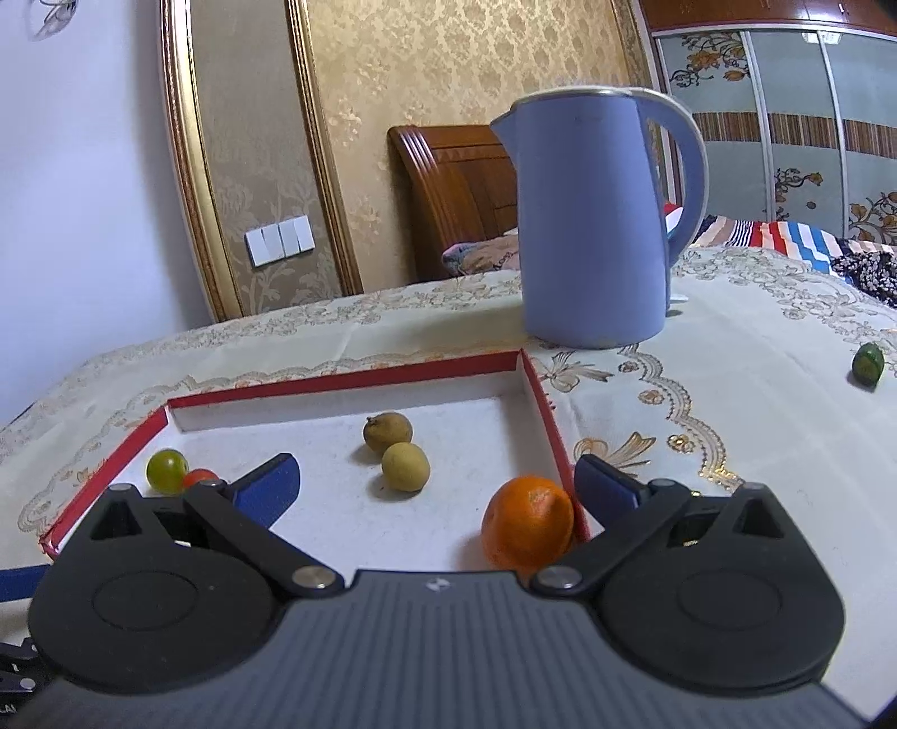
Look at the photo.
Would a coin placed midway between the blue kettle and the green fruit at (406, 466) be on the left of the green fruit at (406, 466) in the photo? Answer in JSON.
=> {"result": "no"}
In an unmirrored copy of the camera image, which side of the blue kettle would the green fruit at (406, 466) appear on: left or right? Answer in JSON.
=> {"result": "left"}
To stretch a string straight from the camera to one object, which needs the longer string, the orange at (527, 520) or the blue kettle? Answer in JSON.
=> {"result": "the blue kettle"}
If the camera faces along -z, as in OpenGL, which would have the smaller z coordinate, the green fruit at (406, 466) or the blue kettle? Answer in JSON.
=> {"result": "the blue kettle"}
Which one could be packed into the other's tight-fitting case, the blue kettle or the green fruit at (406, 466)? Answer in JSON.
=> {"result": "the green fruit"}
